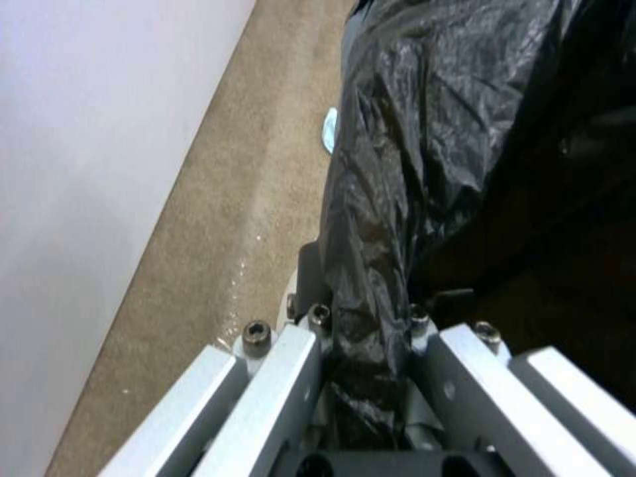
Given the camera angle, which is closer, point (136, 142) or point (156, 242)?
point (136, 142)

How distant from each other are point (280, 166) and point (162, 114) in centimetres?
26.1

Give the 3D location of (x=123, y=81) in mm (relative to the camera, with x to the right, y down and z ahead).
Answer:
(-234, -141, 387)

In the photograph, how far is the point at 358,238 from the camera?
9.8 centimetres

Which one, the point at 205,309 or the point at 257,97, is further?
the point at 257,97

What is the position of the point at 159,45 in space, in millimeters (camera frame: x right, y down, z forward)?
(-225, -204, 456)

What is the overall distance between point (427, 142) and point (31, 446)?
0.442 meters

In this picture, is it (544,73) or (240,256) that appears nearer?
(544,73)

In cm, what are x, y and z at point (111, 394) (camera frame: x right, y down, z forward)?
(-27.3, 15.6, 42.4)

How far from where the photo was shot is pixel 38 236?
0.294 metres

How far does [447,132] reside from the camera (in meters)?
0.108

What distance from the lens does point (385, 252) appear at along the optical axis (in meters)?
0.097

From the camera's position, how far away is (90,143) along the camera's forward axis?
34.5 centimetres

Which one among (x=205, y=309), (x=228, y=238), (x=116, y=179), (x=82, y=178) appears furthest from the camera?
(x=228, y=238)

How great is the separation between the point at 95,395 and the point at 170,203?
26.7 centimetres

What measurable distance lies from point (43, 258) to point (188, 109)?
1.173 feet

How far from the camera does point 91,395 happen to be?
41.8 centimetres

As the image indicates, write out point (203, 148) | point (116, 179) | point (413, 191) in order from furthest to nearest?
point (203, 148) → point (116, 179) → point (413, 191)

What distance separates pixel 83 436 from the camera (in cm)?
39.6

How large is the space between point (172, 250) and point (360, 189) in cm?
51.7

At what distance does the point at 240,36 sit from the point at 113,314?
2.244 feet

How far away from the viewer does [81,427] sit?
0.399 m

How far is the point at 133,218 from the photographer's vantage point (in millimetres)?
467
